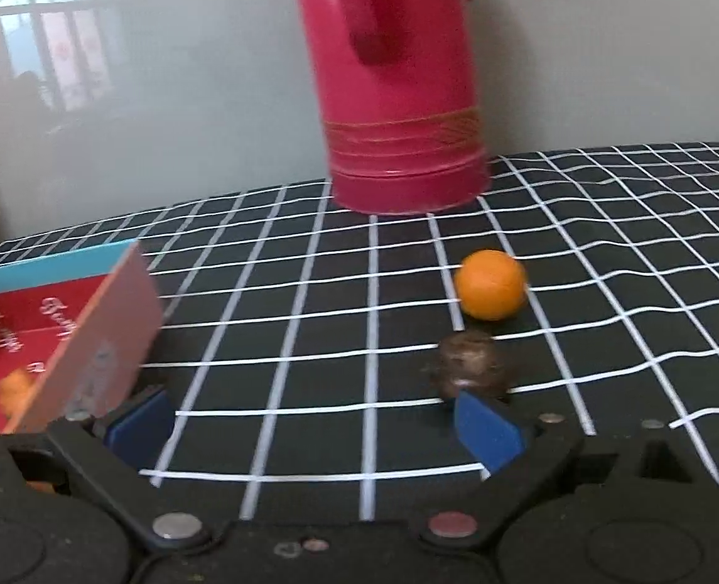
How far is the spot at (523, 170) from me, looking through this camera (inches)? 16.2 in
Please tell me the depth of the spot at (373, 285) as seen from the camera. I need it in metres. 0.285 m
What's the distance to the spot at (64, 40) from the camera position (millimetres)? 407 mm
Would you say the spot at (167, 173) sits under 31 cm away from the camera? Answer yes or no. No
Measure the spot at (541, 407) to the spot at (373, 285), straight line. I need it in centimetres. 13.4 cm
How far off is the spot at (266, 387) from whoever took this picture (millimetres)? 219 mm
